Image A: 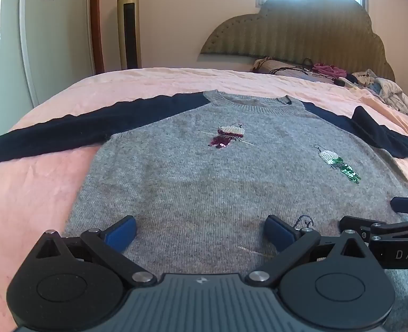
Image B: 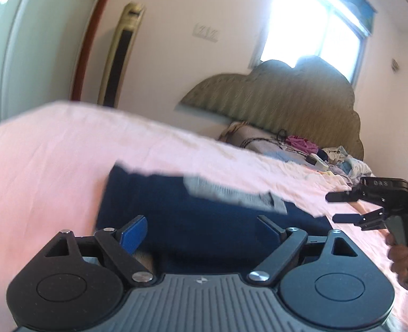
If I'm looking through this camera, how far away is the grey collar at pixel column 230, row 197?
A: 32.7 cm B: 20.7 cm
A
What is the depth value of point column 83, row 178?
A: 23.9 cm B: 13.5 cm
A
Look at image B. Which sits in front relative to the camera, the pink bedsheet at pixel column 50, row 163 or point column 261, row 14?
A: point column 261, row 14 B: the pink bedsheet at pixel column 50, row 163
B
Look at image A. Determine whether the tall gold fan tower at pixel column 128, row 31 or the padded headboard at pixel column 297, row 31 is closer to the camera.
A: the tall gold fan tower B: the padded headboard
A
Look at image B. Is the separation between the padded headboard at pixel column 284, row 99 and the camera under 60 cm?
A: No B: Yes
A
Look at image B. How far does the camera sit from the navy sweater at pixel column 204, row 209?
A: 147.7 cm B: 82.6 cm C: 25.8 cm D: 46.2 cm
C
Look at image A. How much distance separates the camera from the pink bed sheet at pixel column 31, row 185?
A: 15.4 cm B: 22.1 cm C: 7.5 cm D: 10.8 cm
A
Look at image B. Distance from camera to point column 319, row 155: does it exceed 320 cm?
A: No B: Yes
A
